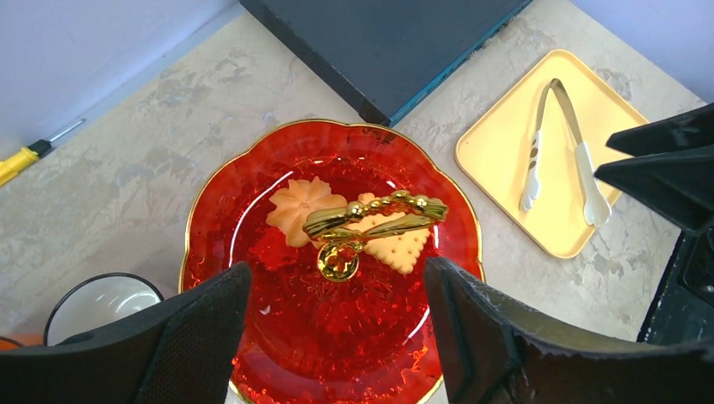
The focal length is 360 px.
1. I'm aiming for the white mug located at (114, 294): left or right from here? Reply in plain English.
With the gripper as reference, the white mug located at (114, 294) sits to the left.
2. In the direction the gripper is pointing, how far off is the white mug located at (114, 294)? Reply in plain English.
Along where the gripper points, the separation between its tips and the white mug located at (114, 294) is 3 inches.
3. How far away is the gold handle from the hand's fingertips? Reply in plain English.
The distance separating the gold handle from the fingertips is 2 inches.
